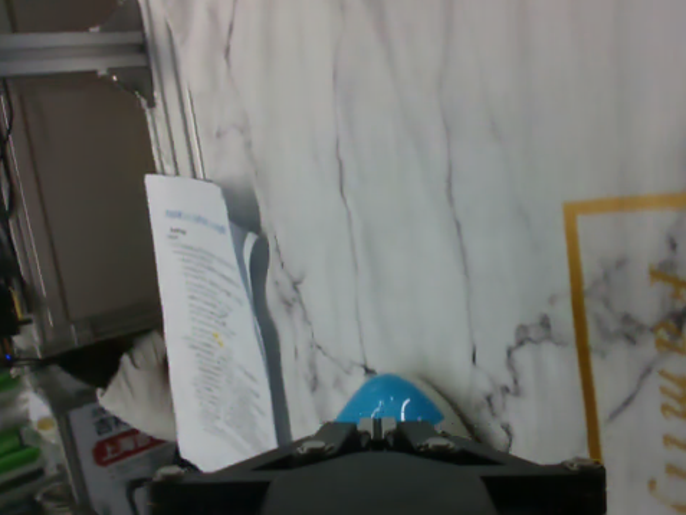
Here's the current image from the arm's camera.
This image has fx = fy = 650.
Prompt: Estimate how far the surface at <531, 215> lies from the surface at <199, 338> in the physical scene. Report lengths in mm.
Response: 422 mm

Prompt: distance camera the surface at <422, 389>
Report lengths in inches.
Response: Estimated at 12.2 in.

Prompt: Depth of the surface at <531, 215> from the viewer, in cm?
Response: 23.9 cm or so.

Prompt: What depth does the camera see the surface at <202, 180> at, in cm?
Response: The surface at <202, 180> sits about 50.5 cm away.

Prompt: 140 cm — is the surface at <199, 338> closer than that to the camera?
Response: yes

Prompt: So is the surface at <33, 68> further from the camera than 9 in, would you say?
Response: yes

